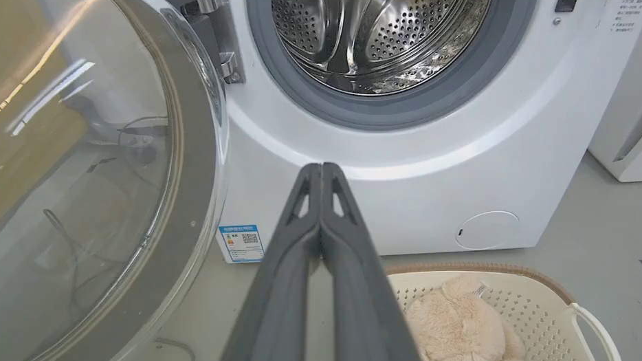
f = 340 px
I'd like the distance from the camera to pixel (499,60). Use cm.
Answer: The camera sees pixel (499,60) at a depth of 40.9 cm.
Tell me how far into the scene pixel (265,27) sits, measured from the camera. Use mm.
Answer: Pixel (265,27) sits 385 mm from the camera.
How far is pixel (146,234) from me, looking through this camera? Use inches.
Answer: The depth of pixel (146,234) is 12.5 in.
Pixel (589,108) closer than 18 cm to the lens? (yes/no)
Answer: No.
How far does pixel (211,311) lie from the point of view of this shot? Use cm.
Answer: Along the camera's viewing axis, pixel (211,311) is 63.0 cm out.
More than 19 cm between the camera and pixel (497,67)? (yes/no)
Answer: Yes.
